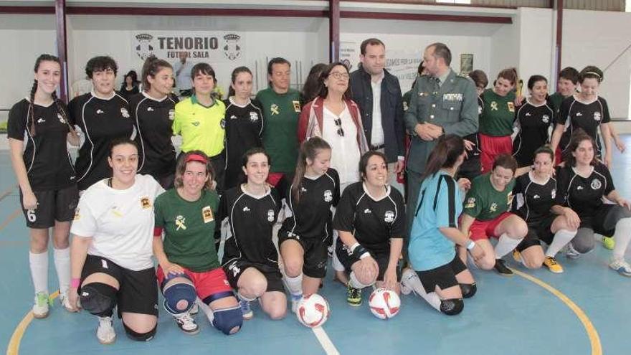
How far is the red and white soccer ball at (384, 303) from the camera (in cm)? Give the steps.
Endpoints: (368, 303), (400, 303)
Real size ~ 22.4 cm
Size in the image = 400 - 368 = 32 px
Focal length ~ 550 px
Depth = focal length * real size / size in the image = 550 * 22.4 / 32 = 385.0 cm
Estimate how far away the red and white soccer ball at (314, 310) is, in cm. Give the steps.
Endpoints: (313, 293), (313, 327)
Real size ~ 22.5 cm
Size in the image = 327 - 293 = 34 px
Depth = focal length * real size / size in the image = 550 * 22.5 / 34 = 364.0 cm
